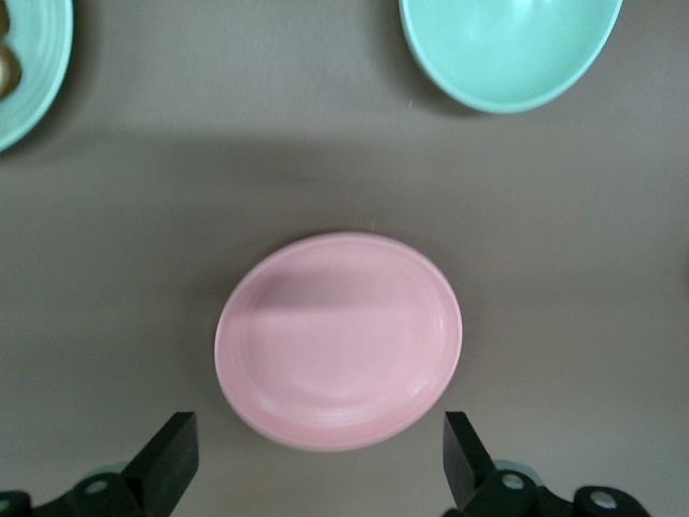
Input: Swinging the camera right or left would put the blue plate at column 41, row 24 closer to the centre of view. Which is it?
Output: left
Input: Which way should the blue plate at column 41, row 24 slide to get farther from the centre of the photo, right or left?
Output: left
